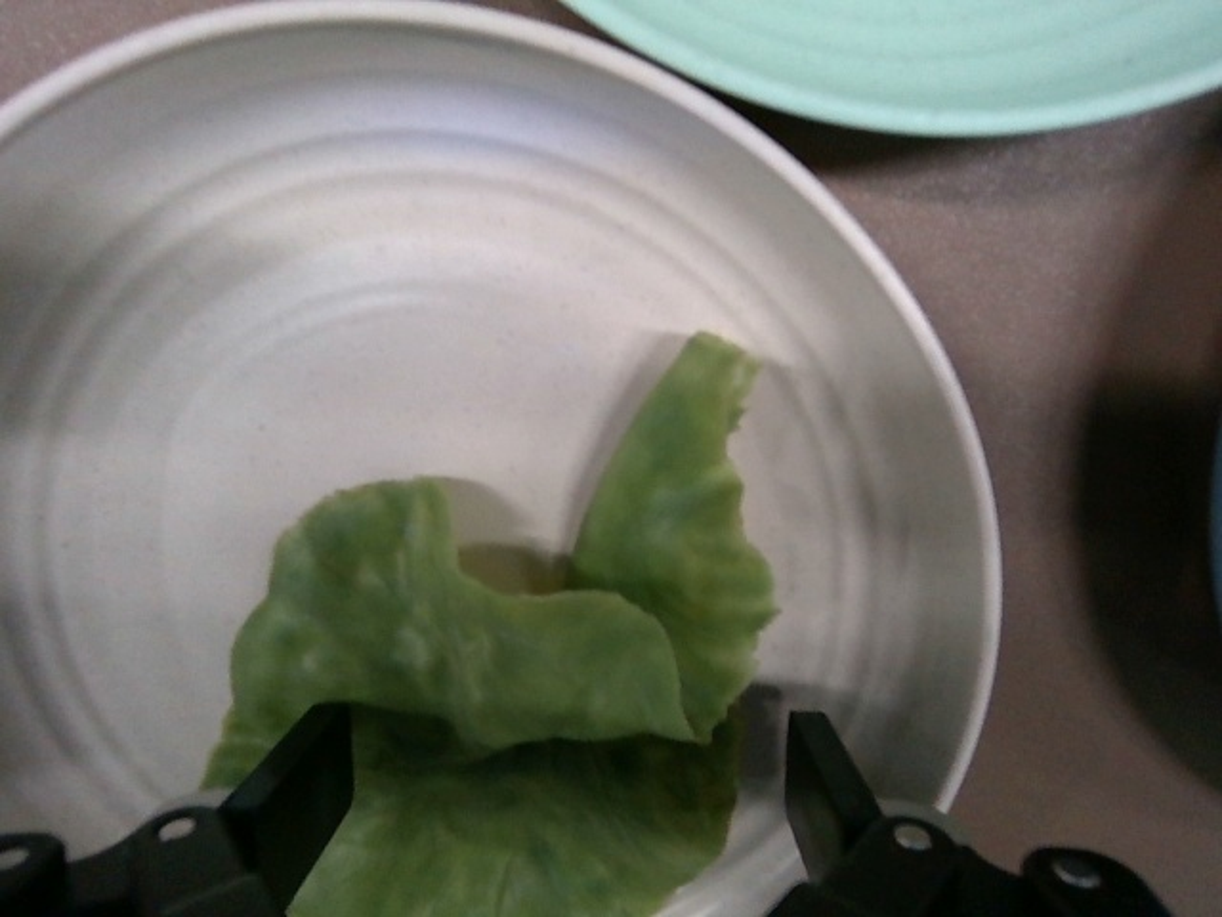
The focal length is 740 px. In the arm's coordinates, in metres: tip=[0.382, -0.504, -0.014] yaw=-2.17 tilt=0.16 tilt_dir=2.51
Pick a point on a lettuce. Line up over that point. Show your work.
Lettuce: pixel (514, 707)
Spot straight below the gripper: (570, 746)
Offset right in the picture ≈ -0.006 m
Offset up in the picture ≈ 0.032 m
Picture right, in the arm's axes = (cos(yaw), sin(yaw)) = (cos(-2.17), sin(-2.17)) = (-0.564, -0.826)
Picture up, in the arm's axes = (-sin(yaw), cos(yaw)) = (0.826, -0.564)
Move = offset right * picture right + offset up * picture up = -0.006 * (-0.564, -0.826) + 0.032 * (0.826, -0.564) = (0.030, -0.013) m
New position = tip + move = (0.382, -0.504) + (0.030, -0.013) = (0.412, -0.517) m
Length of the move = sqrt(0.030^2 + (-0.013)^2) = 0.033 m
Lined up before moving (within 0.02 m)? 0.033 >= 0.02, so no
